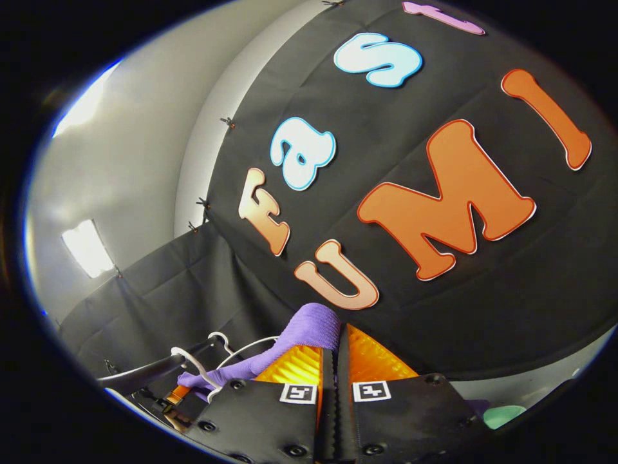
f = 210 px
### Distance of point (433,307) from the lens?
Maybe 535 millimetres.

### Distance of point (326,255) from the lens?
Maybe 707 millimetres.

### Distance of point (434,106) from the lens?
Maybe 317 millimetres.

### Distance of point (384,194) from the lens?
Maybe 495 millimetres.

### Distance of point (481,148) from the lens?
Maybe 295 millimetres.

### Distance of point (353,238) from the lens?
Maybe 612 millimetres.

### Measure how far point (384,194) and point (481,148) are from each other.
It comes to 285 millimetres.

